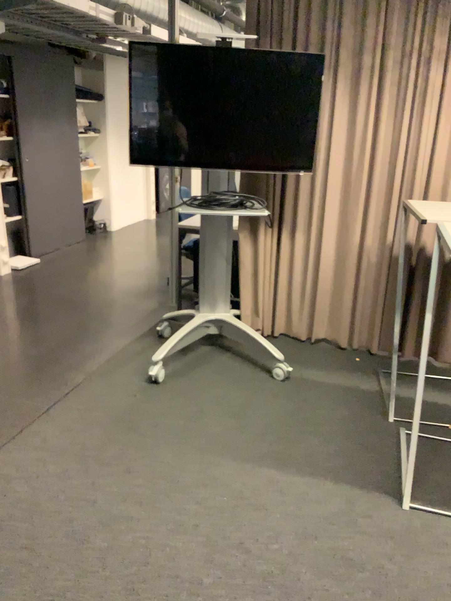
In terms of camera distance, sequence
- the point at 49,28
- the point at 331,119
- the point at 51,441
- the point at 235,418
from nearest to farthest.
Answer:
the point at 51,441 → the point at 235,418 → the point at 331,119 → the point at 49,28

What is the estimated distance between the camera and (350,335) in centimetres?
350

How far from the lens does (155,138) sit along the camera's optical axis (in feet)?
9.57

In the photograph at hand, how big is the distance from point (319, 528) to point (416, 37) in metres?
2.62

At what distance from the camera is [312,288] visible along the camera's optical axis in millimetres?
3506

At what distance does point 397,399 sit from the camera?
282cm

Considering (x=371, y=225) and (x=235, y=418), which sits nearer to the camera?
(x=235, y=418)

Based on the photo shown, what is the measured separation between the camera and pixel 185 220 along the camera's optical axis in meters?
3.25

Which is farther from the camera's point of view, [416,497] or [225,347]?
[225,347]

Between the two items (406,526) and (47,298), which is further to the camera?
(47,298)

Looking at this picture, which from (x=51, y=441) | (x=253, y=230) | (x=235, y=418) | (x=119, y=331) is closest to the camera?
(x=51, y=441)

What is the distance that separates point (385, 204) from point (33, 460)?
250 centimetres

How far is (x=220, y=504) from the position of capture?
2.07 meters

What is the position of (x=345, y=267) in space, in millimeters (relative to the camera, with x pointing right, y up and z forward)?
(814, 177, 3396)

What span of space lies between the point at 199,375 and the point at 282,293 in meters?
0.88

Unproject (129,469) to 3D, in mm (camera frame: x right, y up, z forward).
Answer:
(-428, -789, 2260)

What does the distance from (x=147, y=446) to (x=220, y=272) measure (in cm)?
131

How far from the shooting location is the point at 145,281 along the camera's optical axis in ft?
16.0

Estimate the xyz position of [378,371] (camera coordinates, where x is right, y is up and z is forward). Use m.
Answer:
(1.00, -0.50, 3.27)

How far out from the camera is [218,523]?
1.97 meters

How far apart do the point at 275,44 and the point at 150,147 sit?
39.4 inches

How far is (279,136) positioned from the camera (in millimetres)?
2941

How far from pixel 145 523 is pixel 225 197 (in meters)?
1.83
